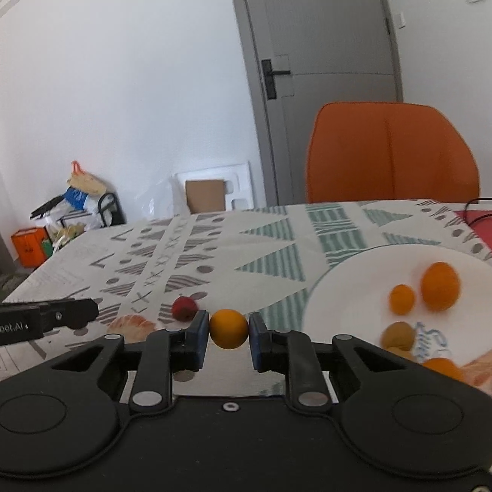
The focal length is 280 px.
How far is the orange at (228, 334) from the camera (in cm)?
12.6
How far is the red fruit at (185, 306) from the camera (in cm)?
26.9
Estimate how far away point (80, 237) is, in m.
0.51
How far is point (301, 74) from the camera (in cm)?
127.0
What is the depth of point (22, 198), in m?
1.91
